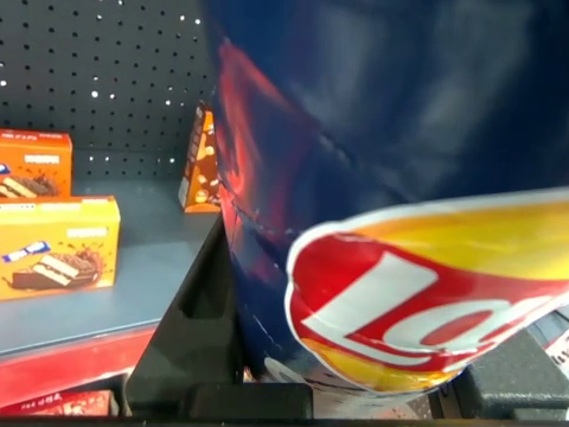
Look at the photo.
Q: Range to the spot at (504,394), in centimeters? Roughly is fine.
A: 7 centimeters from the camera.
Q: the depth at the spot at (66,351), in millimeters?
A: 363 millimeters.
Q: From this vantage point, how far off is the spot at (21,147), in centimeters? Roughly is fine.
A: Looks like 44 centimeters.
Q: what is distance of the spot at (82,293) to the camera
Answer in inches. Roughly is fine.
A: Around 16 inches.
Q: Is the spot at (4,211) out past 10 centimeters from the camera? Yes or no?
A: yes
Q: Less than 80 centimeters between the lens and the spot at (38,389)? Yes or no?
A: yes
